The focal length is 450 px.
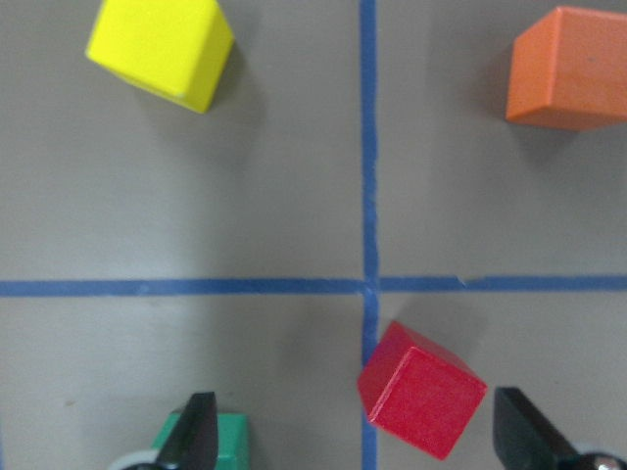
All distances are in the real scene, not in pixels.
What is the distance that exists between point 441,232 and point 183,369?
7.75 inches

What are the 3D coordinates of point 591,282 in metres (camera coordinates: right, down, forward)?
(0.187, 0.033, 0.309)

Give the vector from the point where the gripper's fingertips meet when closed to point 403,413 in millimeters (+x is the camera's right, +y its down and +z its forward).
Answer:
(35, 40, 87)

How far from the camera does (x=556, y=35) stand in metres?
0.248

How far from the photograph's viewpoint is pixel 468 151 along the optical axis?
0.296 m

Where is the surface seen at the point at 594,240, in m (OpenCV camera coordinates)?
(0.187, 0.004, 0.306)

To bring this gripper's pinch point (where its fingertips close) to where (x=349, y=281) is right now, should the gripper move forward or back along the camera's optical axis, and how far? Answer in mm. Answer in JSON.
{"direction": "forward", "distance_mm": 143}

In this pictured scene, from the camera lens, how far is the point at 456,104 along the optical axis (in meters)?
0.293

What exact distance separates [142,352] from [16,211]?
124 millimetres

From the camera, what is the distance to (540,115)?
270 mm

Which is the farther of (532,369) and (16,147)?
(532,369)

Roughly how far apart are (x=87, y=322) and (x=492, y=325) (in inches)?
10.78

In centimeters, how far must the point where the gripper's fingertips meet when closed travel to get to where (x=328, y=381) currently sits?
15.7

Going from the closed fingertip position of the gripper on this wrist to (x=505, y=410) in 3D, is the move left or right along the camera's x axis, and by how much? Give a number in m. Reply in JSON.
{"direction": "right", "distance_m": 0.045}

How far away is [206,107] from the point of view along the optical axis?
0.274m

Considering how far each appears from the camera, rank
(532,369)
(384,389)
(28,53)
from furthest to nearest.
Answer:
(532,369) > (28,53) > (384,389)

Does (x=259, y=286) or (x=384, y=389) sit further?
(x=259, y=286)

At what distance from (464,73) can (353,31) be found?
0.252 feet

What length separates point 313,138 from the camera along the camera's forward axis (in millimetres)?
289

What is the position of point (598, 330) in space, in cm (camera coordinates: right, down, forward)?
(19.5, 6.7, 31.4)

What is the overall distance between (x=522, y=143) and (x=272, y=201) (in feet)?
0.551

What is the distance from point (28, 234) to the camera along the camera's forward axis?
297 mm

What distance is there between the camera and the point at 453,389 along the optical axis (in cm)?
24.8

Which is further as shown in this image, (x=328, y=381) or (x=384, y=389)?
(x=328, y=381)

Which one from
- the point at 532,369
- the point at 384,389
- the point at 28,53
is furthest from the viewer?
the point at 532,369

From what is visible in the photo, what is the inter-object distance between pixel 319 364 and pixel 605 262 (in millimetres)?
207

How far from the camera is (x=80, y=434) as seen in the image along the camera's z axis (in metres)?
0.313
